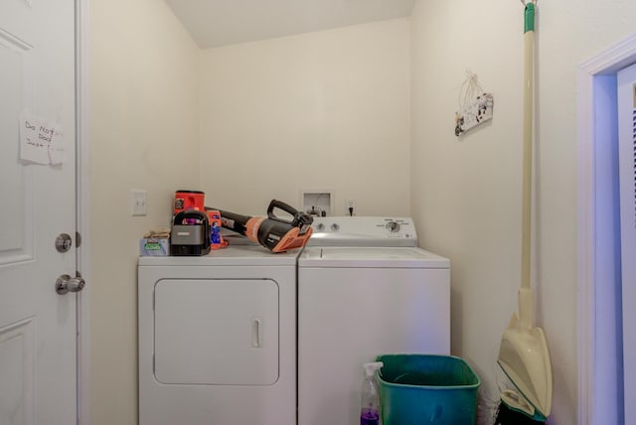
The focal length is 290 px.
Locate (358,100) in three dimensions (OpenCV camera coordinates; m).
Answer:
(0.31, -0.87, 2.26)

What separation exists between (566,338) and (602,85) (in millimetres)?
692

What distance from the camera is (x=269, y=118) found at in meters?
2.29

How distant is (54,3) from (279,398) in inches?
70.9

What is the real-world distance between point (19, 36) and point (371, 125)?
1.91 m

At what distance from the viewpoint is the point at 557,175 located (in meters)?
0.87

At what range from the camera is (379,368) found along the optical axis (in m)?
1.25

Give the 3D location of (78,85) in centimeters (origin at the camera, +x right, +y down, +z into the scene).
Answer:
(-91, -48, 111)

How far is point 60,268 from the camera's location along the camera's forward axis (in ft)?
3.44

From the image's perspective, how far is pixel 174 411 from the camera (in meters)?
1.38

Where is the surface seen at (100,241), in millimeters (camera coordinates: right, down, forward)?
(-908, 123, 1214)

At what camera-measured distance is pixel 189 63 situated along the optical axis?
2.10 m

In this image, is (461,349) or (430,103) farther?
(430,103)

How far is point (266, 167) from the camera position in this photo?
2303 mm

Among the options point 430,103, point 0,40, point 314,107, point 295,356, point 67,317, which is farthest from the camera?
point 314,107

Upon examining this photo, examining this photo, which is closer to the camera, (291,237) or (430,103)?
(291,237)

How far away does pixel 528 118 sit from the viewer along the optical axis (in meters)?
0.93

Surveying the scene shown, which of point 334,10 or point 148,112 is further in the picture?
point 334,10

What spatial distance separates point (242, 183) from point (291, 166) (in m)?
0.42

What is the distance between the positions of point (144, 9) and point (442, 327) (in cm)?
220

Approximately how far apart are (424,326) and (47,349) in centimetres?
147

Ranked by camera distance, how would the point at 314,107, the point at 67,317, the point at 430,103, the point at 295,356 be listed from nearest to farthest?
the point at 67,317
the point at 295,356
the point at 430,103
the point at 314,107

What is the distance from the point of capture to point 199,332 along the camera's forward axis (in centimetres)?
136
